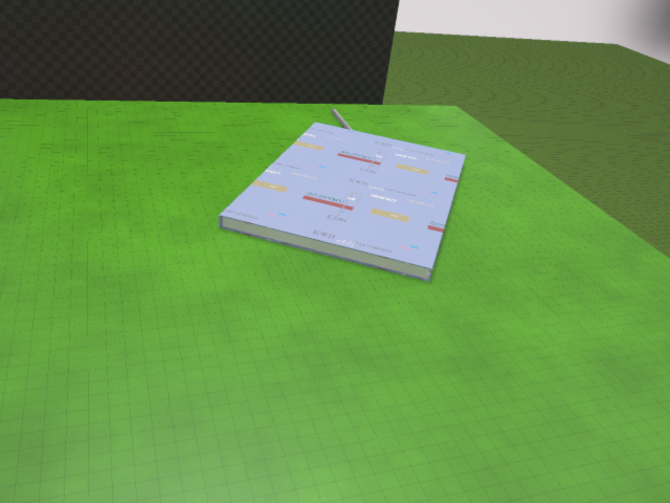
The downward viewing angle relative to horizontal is 31°.
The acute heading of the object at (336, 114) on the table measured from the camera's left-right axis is 73°.
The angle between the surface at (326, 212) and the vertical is 90°.
